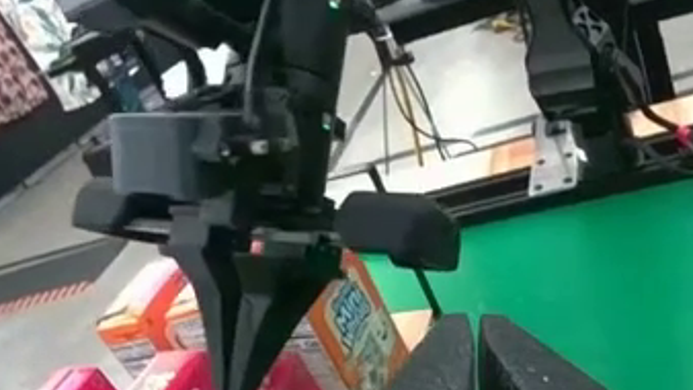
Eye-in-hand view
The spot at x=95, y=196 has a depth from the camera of 0.339 metres.
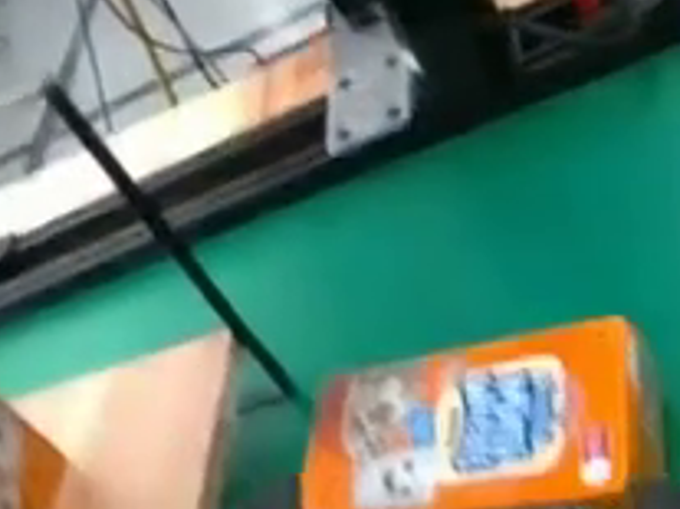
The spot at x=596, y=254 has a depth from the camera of 0.454 metres.
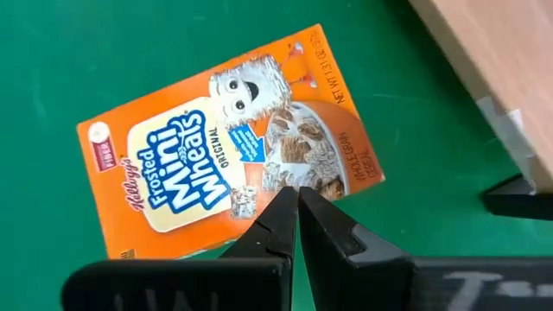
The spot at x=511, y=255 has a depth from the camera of 0.133 metres.
